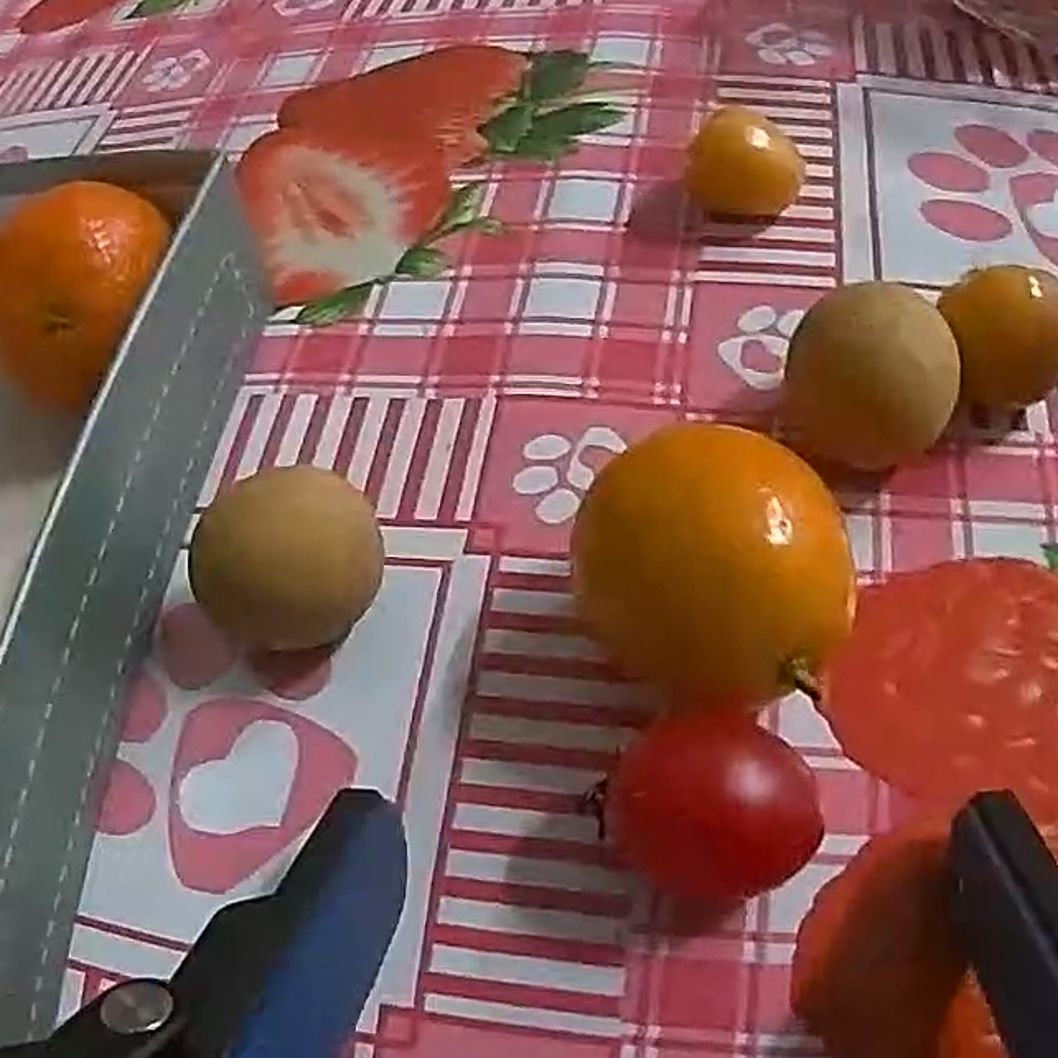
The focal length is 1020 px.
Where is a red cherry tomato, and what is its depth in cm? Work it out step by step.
Location: (711, 801)
Edge pixels: (636, 740), (790, 874)
Size in pixels = √((790 − 636)² + (874 − 740)²) = 204 px
True size ≈ 2.4 cm
Depth = focal length × true size ÷ size in pixels = 1020 × 2.4 ÷ 204 = 12.0 cm
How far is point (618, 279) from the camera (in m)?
0.176
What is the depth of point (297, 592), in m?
0.128
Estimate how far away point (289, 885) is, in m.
0.092
